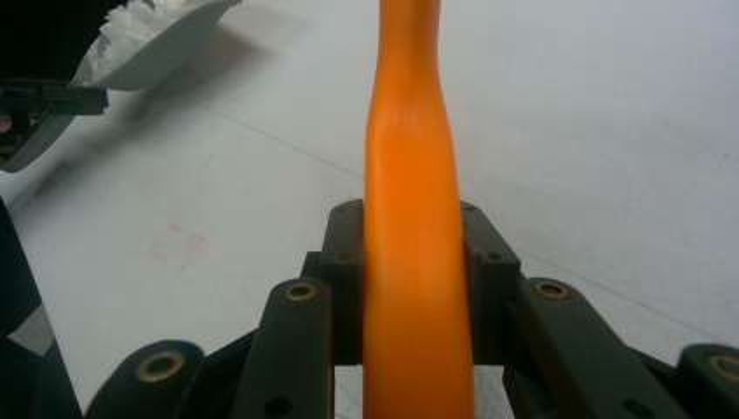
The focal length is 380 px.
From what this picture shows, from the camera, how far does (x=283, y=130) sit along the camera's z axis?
274 millimetres

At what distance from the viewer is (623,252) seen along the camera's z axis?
147mm

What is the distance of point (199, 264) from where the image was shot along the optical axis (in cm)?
23.6

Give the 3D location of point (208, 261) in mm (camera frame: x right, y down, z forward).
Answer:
(-99, 31, 235)

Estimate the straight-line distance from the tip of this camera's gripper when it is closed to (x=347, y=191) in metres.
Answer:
0.111

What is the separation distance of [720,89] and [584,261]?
10.1 cm

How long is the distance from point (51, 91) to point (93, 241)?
0.135 meters

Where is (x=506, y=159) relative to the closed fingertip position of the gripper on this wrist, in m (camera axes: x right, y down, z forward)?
(0.060, -0.034, 0.077)

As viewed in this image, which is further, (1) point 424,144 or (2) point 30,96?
(2) point 30,96

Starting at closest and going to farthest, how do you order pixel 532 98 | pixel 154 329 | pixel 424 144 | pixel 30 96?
1. pixel 424 144
2. pixel 532 98
3. pixel 154 329
4. pixel 30 96

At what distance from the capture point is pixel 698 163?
0.153 meters

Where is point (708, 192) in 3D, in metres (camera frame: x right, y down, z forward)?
(0.133, -0.007, 0.146)

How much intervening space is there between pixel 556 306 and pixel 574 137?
14.2 centimetres

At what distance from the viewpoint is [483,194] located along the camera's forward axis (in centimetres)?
18.4

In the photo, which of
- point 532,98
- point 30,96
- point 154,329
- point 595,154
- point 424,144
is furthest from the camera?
point 30,96

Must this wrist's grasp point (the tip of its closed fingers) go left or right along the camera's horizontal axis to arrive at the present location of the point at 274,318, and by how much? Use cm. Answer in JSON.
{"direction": "left", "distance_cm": 2.5}

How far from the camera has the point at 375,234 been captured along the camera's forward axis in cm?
8.7

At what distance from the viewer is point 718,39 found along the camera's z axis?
0.583ft

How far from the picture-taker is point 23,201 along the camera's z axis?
38.2 centimetres

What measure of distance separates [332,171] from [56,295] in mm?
234

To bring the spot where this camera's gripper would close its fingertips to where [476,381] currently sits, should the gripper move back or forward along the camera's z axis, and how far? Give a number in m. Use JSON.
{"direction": "forward", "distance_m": 0.025}

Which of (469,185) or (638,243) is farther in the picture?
(469,185)

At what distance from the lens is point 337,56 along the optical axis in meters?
0.295

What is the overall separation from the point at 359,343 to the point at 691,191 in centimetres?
15.1

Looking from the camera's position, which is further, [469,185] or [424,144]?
[469,185]

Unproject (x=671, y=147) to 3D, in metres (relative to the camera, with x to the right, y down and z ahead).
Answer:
(0.130, -0.027, 0.160)

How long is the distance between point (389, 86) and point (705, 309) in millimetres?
131
